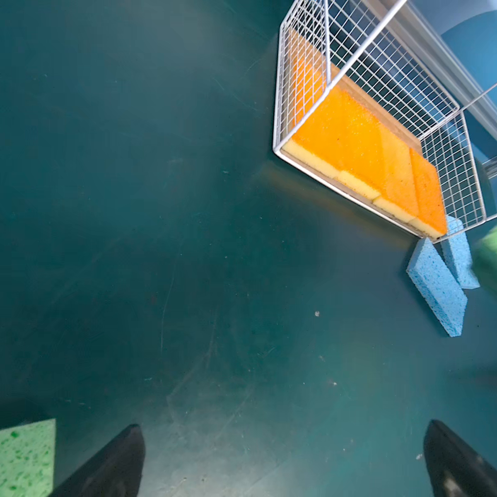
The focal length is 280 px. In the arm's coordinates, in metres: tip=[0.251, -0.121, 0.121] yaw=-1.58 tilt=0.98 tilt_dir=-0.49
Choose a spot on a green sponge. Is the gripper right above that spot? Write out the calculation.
Green sponge: at (1, 463)
Where the gripper would land: (184, 412)
Offset right in the picture ≈ -0.081 m
Offset up in the picture ≈ -0.013 m
Picture right, in the arm's axes = (cos(yaw), sin(yaw)) = (cos(-1.58), sin(-1.58)) = (-0.009, -1.000)
Picture up, in the arm's axes = (-sin(yaw), cos(yaw)) = (1.000, -0.009)
Move = offset right · picture right + offset up · picture up = -0.081 · (-0.009, -1.000) + (-0.013) · (1.000, -0.009) = (-0.012, 0.081) m
New position = tip + move = (0.251, -0.121) + (-0.012, 0.081) = (0.239, -0.040) m
Distance to move = √((-0.012)² + 0.081²) = 0.082 m
Lined up (within 0.02 m)? 0.082 ≥ 0.02, so no
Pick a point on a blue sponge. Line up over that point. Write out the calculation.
Blue sponge: at (437, 285)
Where the gripper would land: (184, 412)
Offset right in the picture ≈ 0.324 m
Offset up in the picture ≈ 0.131 m
Picture right, in the arm's axes = (cos(yaw), sin(yaw)) = (cos(-1.58), sin(-1.58)) = (-0.009, -1.000)
Picture up, in the arm's axes = (-sin(yaw), cos(yaw)) = (1.000, -0.009)
Move = offset right · picture right + offset up · picture up = 0.324 · (-0.009, -1.000) + 0.131 · (1.000, -0.009) = (0.128, -0.325) m
New position = tip + move = (0.251, -0.121) + (0.128, -0.325) = (0.379, -0.446) m
Distance to move = √(0.128² + (-0.325)²) = 0.349 m
Lined up to begin with (within 0.02 m)? 0.349 ≥ 0.02, so no
